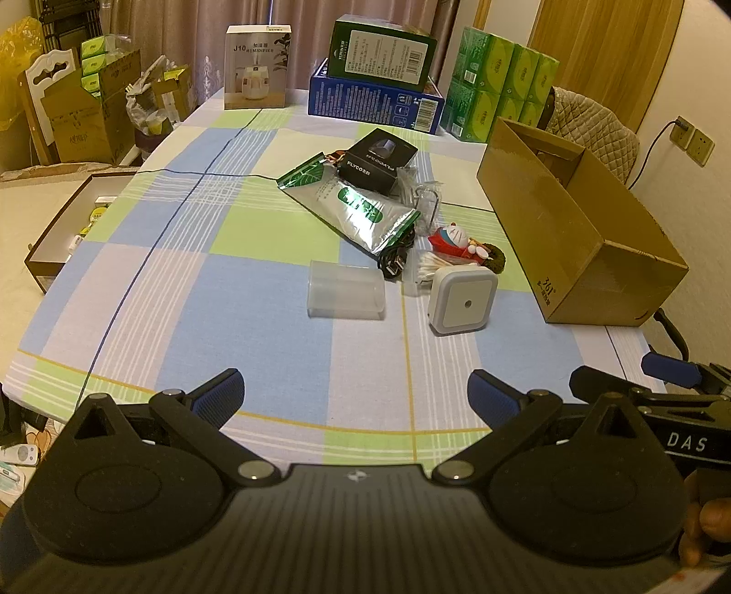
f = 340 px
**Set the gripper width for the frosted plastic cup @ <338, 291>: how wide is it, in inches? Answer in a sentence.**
Edge to edge, the frosted plastic cup @ <338, 291> spans 3.0 in.

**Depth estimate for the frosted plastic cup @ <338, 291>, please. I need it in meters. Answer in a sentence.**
The frosted plastic cup @ <338, 291> sits 0.344 m from the camera.

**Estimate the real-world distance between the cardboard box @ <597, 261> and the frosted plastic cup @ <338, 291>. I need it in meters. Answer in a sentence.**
The segment joining the cardboard box @ <597, 261> and the frosted plastic cup @ <338, 291> has a length of 0.276 m.

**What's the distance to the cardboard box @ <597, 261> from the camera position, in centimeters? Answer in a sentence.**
The range from the camera to the cardboard box @ <597, 261> is 29.0 cm.

